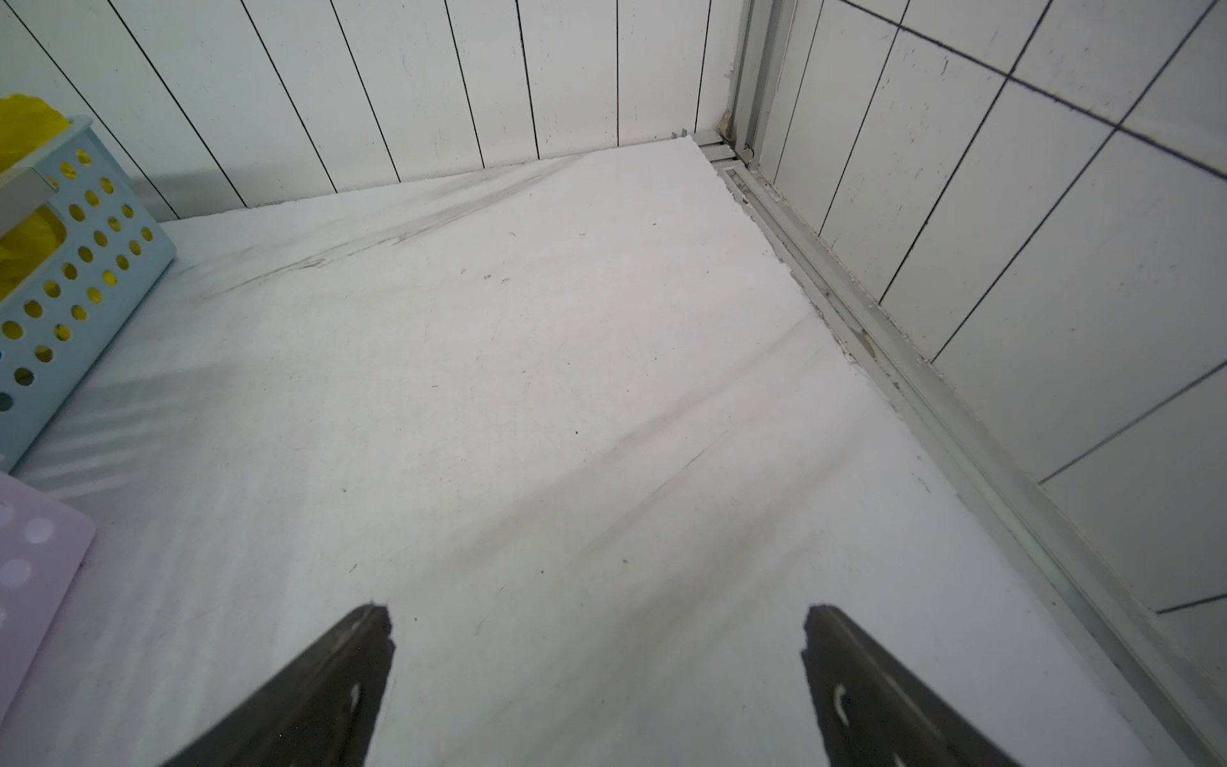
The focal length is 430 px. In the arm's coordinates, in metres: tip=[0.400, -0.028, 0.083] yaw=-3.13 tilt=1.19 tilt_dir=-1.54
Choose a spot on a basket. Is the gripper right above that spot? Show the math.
Basket: at (108, 259)
Where the gripper would land: (609, 687)
Offset right in the image ≈ -0.299 m
Offset up in the image ≈ 0.195 m
Image right, in the arm's axes = (cos(yaw), sin(yaw)) = (cos(-3.13), sin(-3.13)) = (-1.000, -0.012)
Image up, in the arm's axes = (-sin(yaw), cos(yaw)) = (0.012, -1.000)
Move = offset right × image right + offset up × image up = -0.299 × (-1.000, -0.012) + 0.195 × (0.012, -1.000) = (0.301, -0.191) m
Goal = tip + move = (0.400, -0.028) + (0.301, -0.191) = (0.701, -0.219) m
Distance to move = √(0.301² + (-0.191)²) = 0.356 m
Lined up (within 0.02 m)? 0.356 ≥ 0.02, so no
